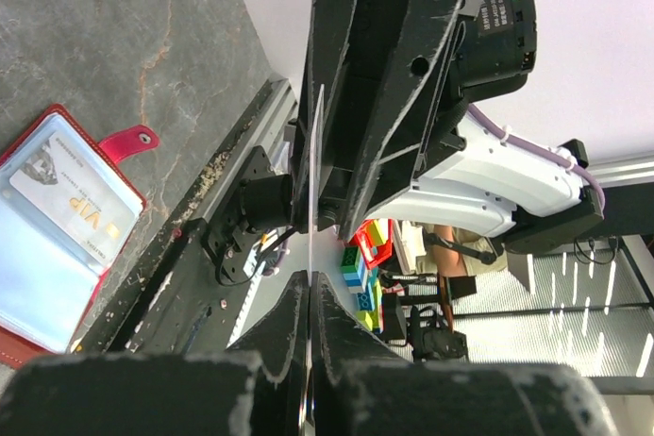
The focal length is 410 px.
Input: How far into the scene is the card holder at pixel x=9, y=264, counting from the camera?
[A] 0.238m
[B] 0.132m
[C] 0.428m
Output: [A]
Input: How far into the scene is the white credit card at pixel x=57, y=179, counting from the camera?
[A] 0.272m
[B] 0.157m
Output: [A]
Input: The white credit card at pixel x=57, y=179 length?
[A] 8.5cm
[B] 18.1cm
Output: [A]
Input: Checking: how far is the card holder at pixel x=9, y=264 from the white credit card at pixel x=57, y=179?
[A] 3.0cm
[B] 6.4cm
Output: [B]
